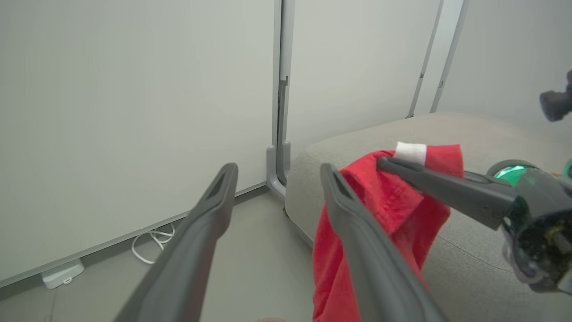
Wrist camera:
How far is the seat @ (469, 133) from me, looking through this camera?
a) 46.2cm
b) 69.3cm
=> b
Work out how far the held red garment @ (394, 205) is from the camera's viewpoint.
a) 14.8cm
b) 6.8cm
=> a
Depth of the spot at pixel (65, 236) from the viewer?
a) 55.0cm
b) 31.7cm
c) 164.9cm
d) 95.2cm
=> a
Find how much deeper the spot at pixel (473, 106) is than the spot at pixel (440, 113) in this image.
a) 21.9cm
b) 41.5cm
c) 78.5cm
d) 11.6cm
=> a
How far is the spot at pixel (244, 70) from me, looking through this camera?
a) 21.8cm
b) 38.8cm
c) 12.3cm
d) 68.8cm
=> d
